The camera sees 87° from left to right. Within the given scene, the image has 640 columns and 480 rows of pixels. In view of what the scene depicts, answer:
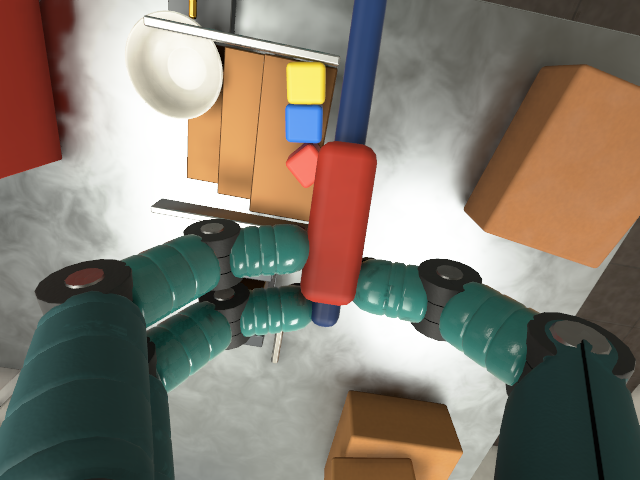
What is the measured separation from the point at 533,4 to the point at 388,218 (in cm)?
109.4

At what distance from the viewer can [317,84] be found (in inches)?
11.58

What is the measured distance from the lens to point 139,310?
2.84 inches

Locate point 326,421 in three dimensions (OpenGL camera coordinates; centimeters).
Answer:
(1.4, -37.8, -70.7)

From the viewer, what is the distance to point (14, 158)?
0.40 m

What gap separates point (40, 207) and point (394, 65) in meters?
0.55

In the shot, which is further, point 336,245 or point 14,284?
point 14,284

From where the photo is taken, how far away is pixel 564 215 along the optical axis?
0.41 metres

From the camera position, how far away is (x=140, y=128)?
45.8cm

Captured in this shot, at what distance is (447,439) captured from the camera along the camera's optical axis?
0.60 metres

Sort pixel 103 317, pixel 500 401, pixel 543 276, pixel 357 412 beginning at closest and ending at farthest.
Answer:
pixel 103 317 → pixel 543 276 → pixel 357 412 → pixel 500 401

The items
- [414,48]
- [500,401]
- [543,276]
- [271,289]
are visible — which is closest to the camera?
[271,289]

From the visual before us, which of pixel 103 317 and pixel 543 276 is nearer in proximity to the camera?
pixel 103 317

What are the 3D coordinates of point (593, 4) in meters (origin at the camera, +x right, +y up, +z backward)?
(0.873, 0.752, -1.084)

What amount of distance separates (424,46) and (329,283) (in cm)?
41.2

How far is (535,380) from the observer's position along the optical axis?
0.07 m

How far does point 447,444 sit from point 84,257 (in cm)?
68.8

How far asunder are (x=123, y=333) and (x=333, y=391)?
0.67 metres

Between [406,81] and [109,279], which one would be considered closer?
[109,279]

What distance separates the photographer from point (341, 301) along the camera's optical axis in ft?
0.34

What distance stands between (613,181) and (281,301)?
1.516 ft

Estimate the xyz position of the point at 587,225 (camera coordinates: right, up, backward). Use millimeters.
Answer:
(330, 18, -419)

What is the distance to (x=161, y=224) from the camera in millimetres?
519
